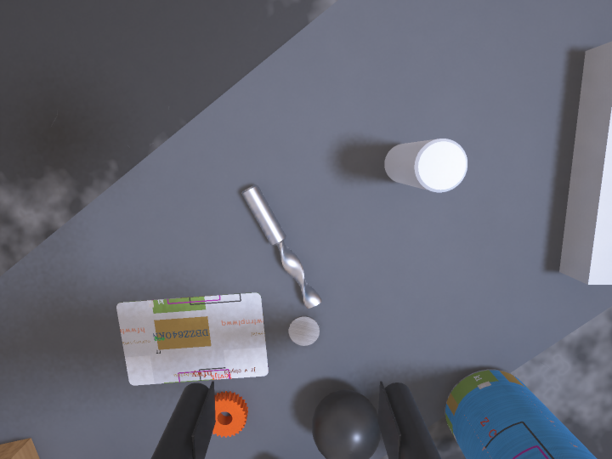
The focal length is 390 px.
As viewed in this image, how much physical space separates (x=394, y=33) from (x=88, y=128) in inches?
6.83

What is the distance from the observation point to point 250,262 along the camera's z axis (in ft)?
0.748

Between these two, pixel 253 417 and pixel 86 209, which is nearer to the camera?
pixel 86 209

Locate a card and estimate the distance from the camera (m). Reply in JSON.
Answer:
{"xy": [193, 338], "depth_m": 0.236}

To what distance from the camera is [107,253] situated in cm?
22.6

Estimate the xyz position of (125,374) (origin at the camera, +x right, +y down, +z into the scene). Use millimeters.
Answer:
(-111, 89, 240)

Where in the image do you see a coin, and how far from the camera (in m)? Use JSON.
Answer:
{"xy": [303, 331], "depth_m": 0.234}

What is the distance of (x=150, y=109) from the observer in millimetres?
213

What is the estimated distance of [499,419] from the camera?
199 millimetres

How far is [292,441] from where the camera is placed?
0.820 feet

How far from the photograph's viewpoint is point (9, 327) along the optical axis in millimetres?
234

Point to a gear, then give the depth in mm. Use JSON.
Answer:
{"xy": [235, 411], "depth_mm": 236}

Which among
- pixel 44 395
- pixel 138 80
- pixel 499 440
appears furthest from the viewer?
pixel 44 395

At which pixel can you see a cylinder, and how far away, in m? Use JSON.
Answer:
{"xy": [427, 164], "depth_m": 0.158}

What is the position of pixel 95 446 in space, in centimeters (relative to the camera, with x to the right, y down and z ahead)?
(-13.4, 13.9, 24.9)

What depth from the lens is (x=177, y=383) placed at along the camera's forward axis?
24.2cm

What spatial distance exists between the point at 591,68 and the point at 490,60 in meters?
0.051

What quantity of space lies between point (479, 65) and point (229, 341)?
0.691ft

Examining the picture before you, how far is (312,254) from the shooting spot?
228 mm

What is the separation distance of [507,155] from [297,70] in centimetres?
12.5

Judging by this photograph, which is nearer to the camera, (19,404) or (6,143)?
(6,143)
